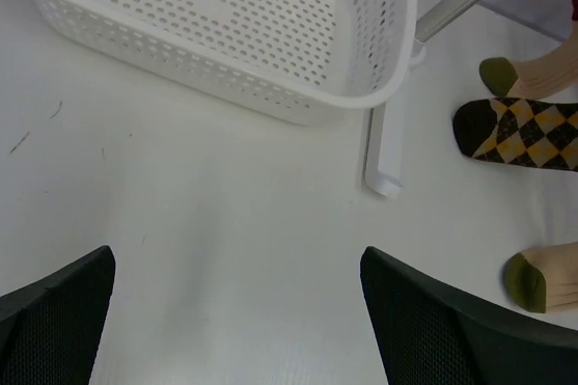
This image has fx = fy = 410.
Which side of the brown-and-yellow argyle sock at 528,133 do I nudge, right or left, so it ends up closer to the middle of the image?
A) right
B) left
A)

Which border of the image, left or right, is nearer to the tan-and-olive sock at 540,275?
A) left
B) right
B)

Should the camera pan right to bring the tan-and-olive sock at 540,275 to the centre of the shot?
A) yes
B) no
A)

